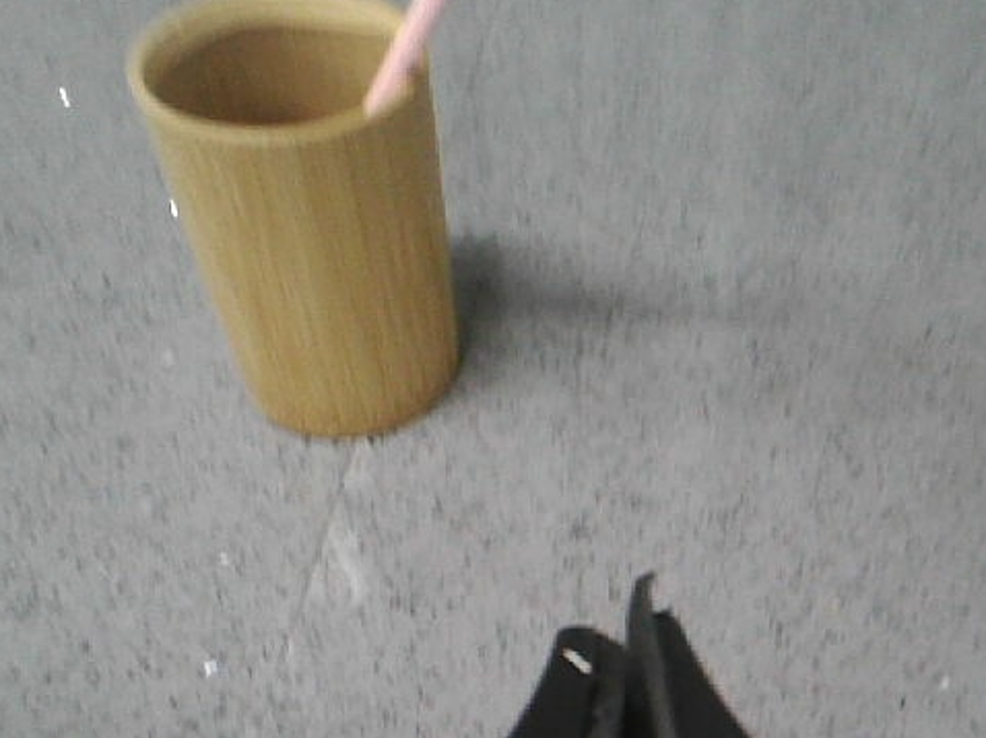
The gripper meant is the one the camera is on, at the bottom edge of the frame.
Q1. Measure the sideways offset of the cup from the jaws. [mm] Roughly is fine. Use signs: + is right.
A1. -85

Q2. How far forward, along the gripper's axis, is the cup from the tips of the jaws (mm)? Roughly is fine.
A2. 184

